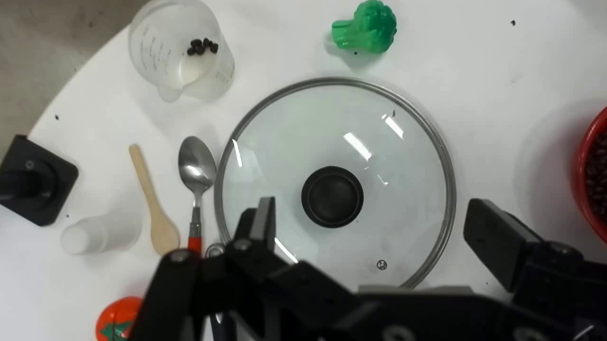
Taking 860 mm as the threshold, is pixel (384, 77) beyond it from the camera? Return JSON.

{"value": false}

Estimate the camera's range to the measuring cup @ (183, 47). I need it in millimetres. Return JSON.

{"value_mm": 384}

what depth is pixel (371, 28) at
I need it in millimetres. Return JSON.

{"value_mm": 326}

